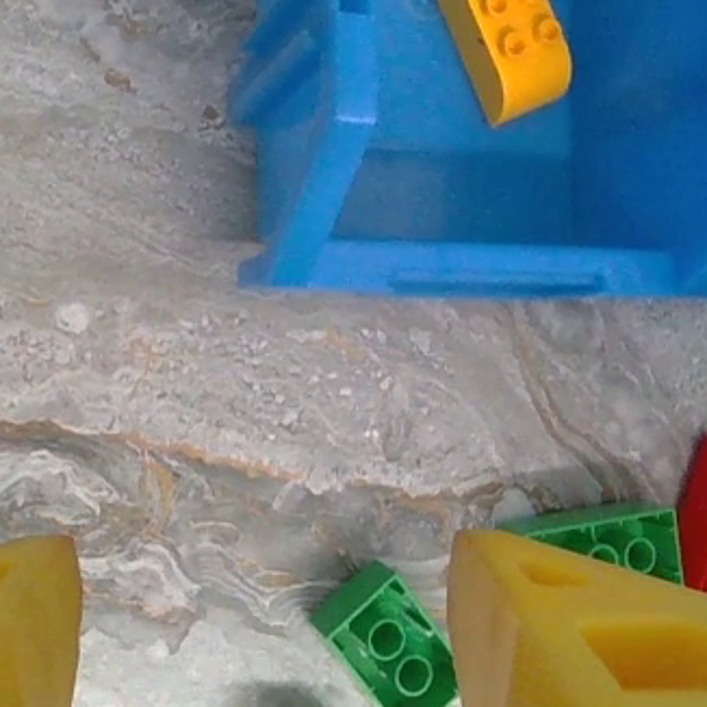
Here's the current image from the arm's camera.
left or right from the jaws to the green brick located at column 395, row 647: Right.
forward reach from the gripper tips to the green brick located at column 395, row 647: 5.2 in.
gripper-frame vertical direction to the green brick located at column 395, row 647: Down.
